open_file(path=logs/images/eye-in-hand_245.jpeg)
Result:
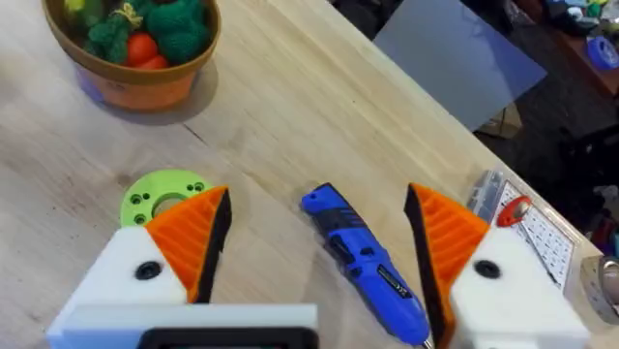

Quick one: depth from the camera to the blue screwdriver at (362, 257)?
15 inches, roughly.
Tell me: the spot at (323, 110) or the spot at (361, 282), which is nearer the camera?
It looks like the spot at (361, 282) is nearer.
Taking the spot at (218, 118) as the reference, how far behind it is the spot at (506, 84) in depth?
Looks like 42 inches.
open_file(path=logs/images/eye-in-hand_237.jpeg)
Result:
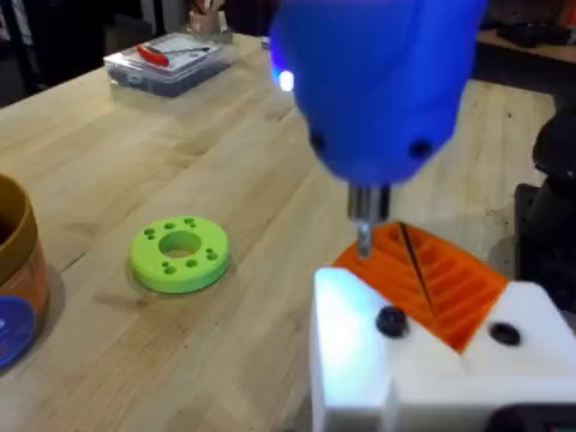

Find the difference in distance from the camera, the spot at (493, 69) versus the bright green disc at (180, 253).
by 55 inches
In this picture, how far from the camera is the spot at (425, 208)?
Around 20 inches.
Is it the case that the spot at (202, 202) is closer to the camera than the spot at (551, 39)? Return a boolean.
true
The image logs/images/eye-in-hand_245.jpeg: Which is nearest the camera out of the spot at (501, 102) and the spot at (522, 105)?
The spot at (501, 102) is in front.
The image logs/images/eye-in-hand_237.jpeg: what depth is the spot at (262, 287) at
Close to 15 inches.
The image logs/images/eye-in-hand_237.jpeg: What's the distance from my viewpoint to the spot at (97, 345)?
About 13 inches from the camera.
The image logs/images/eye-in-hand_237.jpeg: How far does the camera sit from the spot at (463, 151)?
24 inches from the camera.
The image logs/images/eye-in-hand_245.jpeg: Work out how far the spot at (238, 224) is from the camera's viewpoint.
Close to 15 inches.
